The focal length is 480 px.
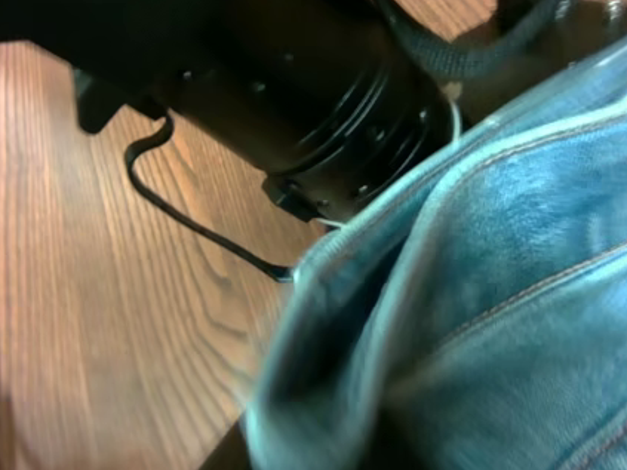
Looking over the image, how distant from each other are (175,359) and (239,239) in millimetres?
86

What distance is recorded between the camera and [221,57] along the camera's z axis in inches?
3.71

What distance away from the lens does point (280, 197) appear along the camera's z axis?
0.147 meters

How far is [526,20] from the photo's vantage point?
0.168 meters

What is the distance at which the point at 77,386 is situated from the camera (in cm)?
32.0

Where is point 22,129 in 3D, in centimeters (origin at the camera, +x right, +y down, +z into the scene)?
(-27.2, -9.8, 44.7)

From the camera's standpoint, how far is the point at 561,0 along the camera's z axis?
0.556 ft

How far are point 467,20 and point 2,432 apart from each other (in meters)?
0.423

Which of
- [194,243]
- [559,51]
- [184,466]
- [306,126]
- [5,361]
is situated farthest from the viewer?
[5,361]

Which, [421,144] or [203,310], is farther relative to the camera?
[203,310]

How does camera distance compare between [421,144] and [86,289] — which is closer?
[421,144]

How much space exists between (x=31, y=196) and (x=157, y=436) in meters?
0.245

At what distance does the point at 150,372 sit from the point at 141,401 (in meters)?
0.018

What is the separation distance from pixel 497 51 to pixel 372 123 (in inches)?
2.68

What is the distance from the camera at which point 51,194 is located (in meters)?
0.399

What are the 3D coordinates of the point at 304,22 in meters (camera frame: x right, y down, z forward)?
(-0.002, -0.045, 0.102)

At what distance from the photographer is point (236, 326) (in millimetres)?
295

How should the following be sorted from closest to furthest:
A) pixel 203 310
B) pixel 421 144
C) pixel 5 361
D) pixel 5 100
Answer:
pixel 421 144 → pixel 203 310 → pixel 5 361 → pixel 5 100

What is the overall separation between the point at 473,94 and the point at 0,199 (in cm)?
42.0

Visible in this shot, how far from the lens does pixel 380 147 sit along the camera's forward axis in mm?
132

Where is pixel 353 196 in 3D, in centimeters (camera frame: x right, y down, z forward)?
(1.2, -1.1, 14.0)

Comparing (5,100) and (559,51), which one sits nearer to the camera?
(559,51)

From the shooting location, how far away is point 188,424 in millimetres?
282
